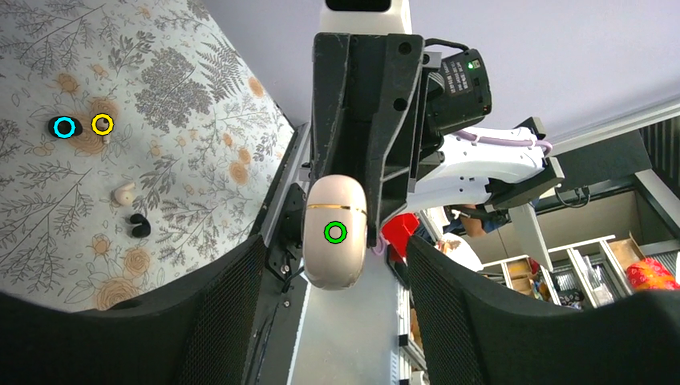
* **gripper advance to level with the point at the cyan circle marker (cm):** 18.3
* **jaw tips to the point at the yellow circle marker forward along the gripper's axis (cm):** 20.8
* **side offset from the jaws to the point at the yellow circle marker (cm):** 25.1 to the left
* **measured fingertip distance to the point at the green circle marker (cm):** 1.4
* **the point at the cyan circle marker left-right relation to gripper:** left
